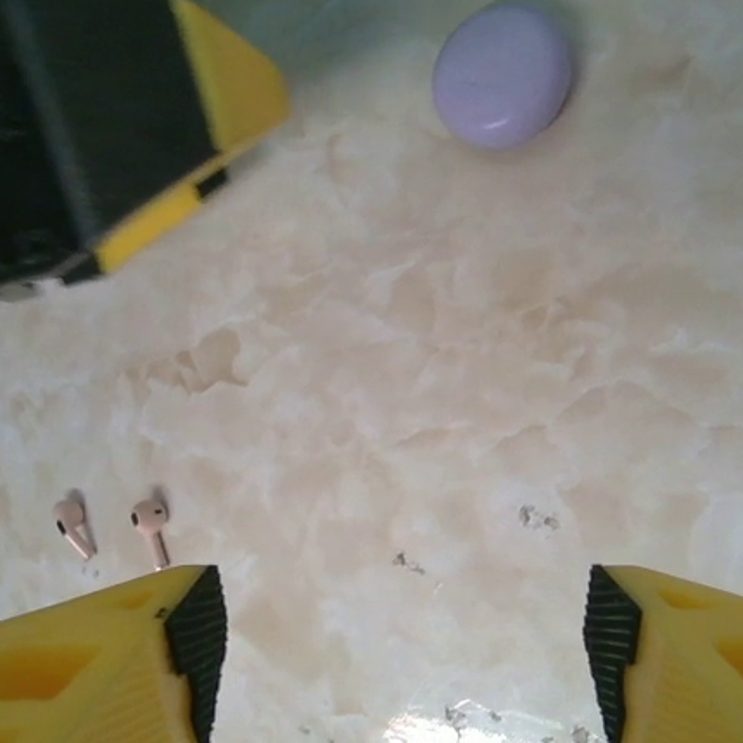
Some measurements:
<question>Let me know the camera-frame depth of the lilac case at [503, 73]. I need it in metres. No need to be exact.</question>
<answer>It's roughly 0.23 m from the lens.</answer>
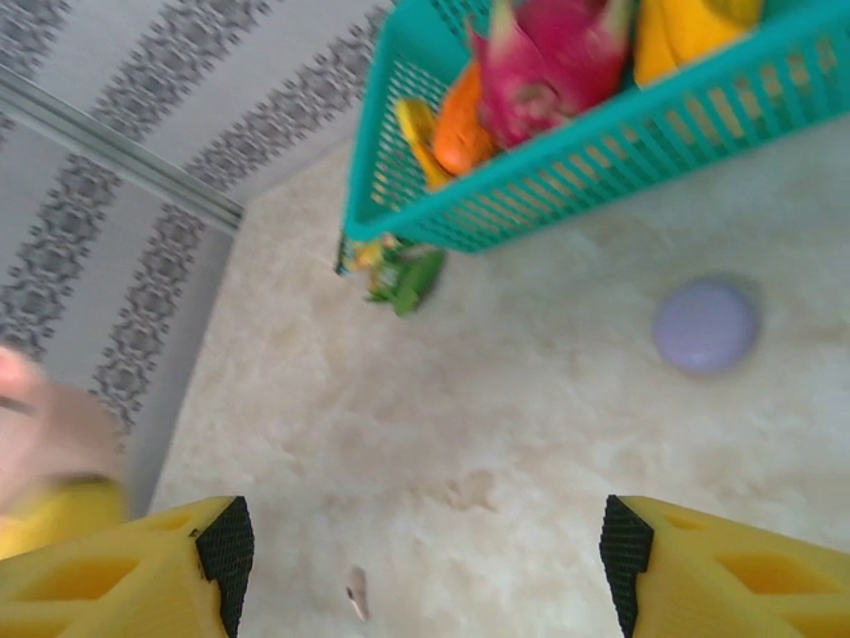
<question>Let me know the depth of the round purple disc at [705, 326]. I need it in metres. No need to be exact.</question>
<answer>It's roughly 0.26 m from the lens.</answer>
